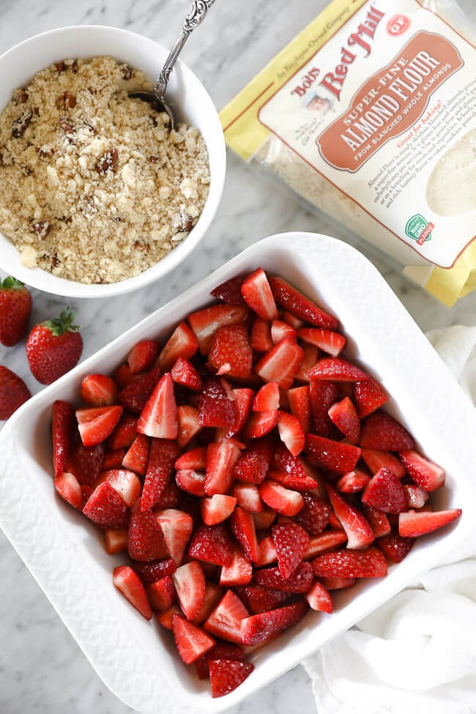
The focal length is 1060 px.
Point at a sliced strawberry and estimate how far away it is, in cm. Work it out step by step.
Location: (61, 433)
Edge pixels: (58, 475), (64, 401)
Size in the image = √((64 - 58)² + (475 - 401)²) = 74 px
True size ≈ 3.7 cm
Distance = focal length · true size / size in the image = 1060 · 3.7 / 74 = 53.0 cm
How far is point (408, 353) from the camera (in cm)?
52.7
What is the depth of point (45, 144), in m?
0.54
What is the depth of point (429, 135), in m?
0.58
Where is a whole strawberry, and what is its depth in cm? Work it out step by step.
Location: (54, 347)
Edge pixels: (39, 381), (71, 310)
Size in the image = √((71 - 39)² + (381 - 310)²) = 78 px
True size ≈ 4.2 cm
Distance = focal length · true size / size in the image = 1060 · 4.2 / 78 = 57.1 cm
